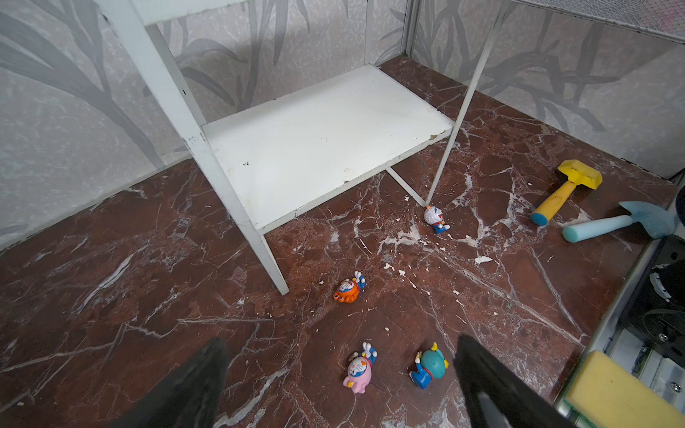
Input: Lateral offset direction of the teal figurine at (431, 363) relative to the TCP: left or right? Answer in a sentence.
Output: The teal figurine at (431, 363) is positioned to the gripper's right.
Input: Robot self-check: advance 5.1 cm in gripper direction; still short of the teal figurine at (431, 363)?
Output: Yes.
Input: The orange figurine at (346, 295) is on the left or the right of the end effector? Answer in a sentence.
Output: Aligning the TCP with the orange figurine at (346, 295) requires a shift to the right.
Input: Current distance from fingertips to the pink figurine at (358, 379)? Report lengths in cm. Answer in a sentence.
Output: The distance separating the pink figurine at (358, 379) from the fingertips is 23.3 cm.
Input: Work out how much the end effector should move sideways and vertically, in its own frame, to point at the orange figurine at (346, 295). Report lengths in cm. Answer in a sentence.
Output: The gripper should go 1.0 cm to the right and 16.1 cm down.
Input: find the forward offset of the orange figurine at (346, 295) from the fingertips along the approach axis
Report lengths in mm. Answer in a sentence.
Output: The along-axis distance from the fingertips to the orange figurine at (346, 295) works out to 193 mm.
